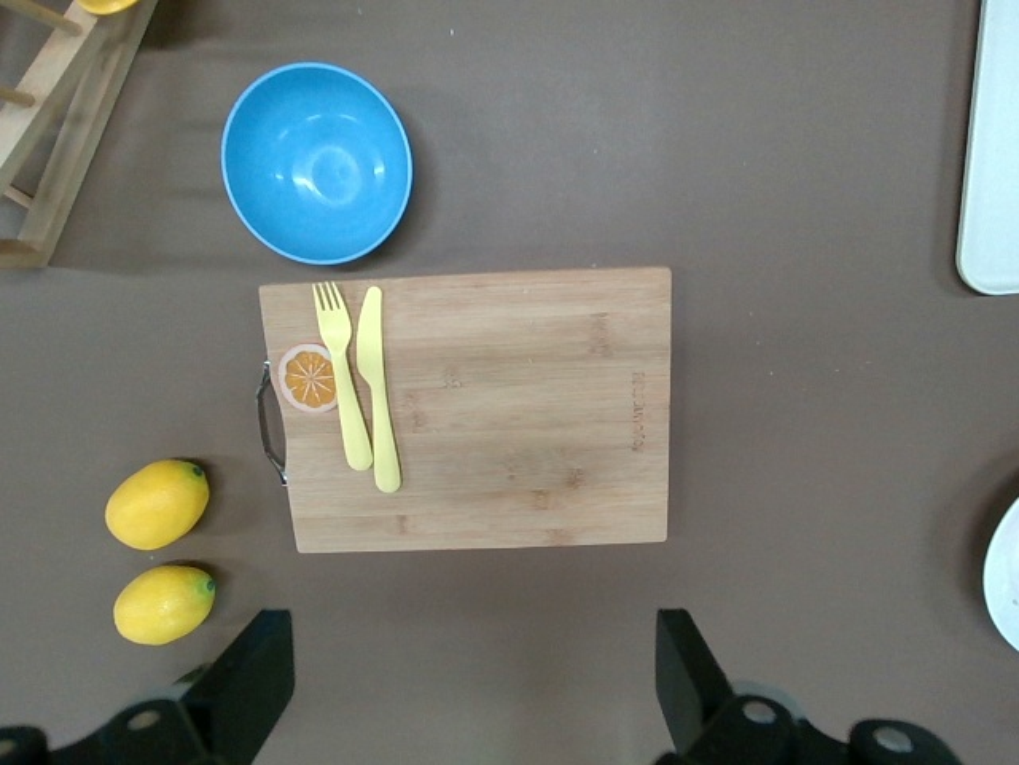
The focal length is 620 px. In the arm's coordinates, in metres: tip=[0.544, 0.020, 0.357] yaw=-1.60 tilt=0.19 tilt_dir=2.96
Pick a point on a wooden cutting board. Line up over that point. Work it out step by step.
Wooden cutting board: at (529, 378)
Where the gripper would land: (513, 347)
Offset right in the image: about 0.012 m
Offset up in the image: about -0.027 m
Image right, in the arm's axes = (cos(yaw), sin(yaw)) = (cos(-1.60), sin(-1.60)) = (-0.029, -1.000)
Image up, in the arm's axes = (-sin(yaw), cos(yaw)) = (1.000, -0.029)
Move = offset right * image right + offset up * image up = 0.012 * (-0.029, -1.000) + (-0.027) * (1.000, -0.029) = (-0.027, -0.011) m
Goal = tip + move = (0.544, 0.020) + (-0.027, -0.011) = (0.517, 0.009) m
Length of the move = sqrt((-0.027)^2 + (-0.011)^2) = 0.029 m
Lined up before the move (within 0.02 m)? 0.029 >= 0.02, so no
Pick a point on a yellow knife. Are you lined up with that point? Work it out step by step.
Yellow knife: at (370, 325)
Where the gripper would land: (513, 347)
Offset right in the image: about -0.115 m
Offset up in the image: about 0.020 m
Image right, in the arm's axes = (cos(yaw), sin(yaw)) = (cos(-1.60), sin(-1.60)) = (-0.029, -1.000)
Image up, in the arm's axes = (-sin(yaw), cos(yaw)) = (1.000, -0.029)
Move = offset right * image right + offset up * image up = -0.115 * (-0.029, -1.000) + 0.020 * (1.000, -0.029) = (0.023, 0.114) m
Goal = tip + move = (0.544, 0.020) + (0.023, 0.114) = (0.567, 0.134) m
Length of the move = sqrt(0.023^2 + 0.114^2) = 0.116 m
Lined up (within 0.02 m)? 0.116 >= 0.02, so no
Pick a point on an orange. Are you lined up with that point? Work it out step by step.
Orange: at (306, 365)
Where the gripper would land: (513, 347)
Offset right in the image: about -0.170 m
Offset up in the image: about -0.011 m
Image right, in the arm's axes = (cos(yaw), sin(yaw)) = (cos(-1.60), sin(-1.60)) = (-0.029, -1.000)
Image up, in the arm's axes = (-sin(yaw), cos(yaw)) = (1.000, -0.029)
Move = offset right * image right + offset up * image up = -0.170 * (-0.029, -1.000) + (-0.011) * (1.000, -0.029) = (-0.006, 0.170) m
Goal = tip + move = (0.544, 0.020) + (-0.006, 0.170) = (0.538, 0.190) m
Length of the move = sqrt((-0.006)^2 + 0.170^2) = 0.170 m
Lined up (within 0.02 m)? 0.170 >= 0.02, so no
